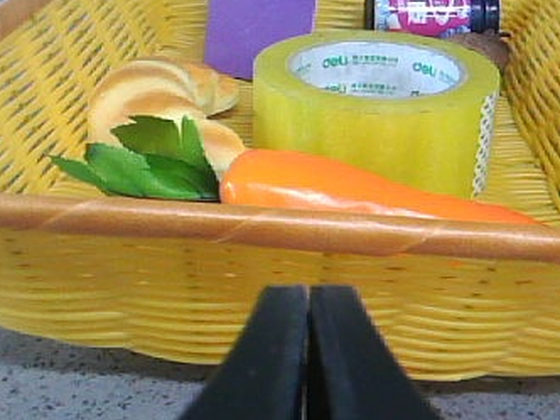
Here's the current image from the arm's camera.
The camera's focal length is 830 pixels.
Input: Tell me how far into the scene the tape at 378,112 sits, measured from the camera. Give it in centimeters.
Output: approx. 31.4 cm
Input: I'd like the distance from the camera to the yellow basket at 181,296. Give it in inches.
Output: approx. 9.4 in
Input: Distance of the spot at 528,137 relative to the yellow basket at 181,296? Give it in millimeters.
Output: approx. 242 mm
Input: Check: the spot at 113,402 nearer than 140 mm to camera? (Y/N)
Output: N
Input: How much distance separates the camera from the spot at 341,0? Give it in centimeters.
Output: approx. 54.2 cm
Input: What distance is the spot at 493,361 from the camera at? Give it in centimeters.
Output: approx. 26.1 cm
